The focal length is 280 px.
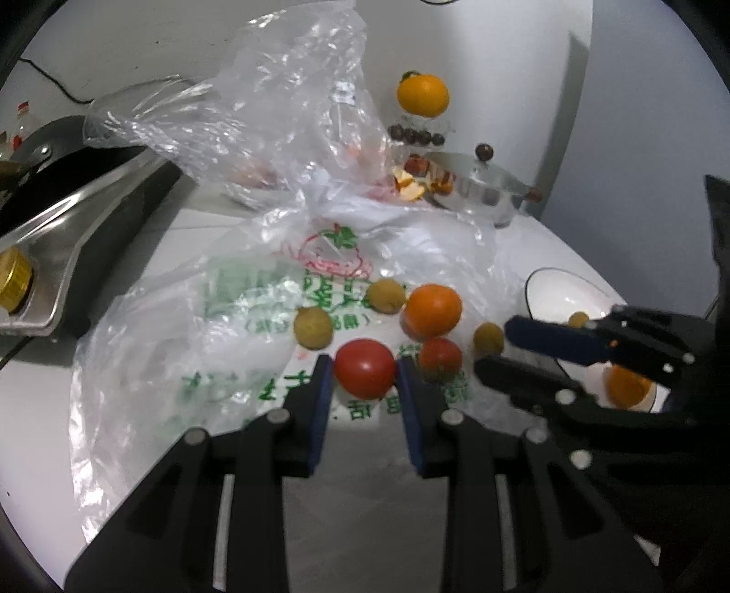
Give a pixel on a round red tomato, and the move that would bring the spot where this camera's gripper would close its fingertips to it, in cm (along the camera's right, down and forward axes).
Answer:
[365, 368], offset (0.1, -0.5, -2.1)

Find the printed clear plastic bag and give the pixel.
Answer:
(219, 319)

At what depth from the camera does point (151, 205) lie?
0.256 m

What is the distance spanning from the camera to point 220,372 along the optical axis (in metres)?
0.145

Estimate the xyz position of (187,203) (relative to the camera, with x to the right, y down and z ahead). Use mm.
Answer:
(-235, -122, 306)

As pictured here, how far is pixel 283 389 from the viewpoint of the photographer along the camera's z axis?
147 millimetres

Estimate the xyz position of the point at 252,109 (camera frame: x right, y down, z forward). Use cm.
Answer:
(-9.8, -16.6, 19.6)

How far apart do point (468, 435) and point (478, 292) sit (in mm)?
167

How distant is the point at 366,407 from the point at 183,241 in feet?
0.789

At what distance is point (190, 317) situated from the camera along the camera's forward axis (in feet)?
0.521

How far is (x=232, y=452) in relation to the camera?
0.205ft

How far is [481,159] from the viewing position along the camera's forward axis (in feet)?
1.142

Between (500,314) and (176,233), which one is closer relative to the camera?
(500,314)

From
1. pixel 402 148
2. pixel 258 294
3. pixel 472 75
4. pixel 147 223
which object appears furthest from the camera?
pixel 472 75

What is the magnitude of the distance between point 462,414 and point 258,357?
0.414 ft

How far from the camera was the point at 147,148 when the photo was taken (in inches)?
8.20

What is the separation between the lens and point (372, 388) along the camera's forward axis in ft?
0.363

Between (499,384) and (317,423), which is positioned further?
(499,384)

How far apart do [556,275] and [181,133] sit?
0.435m
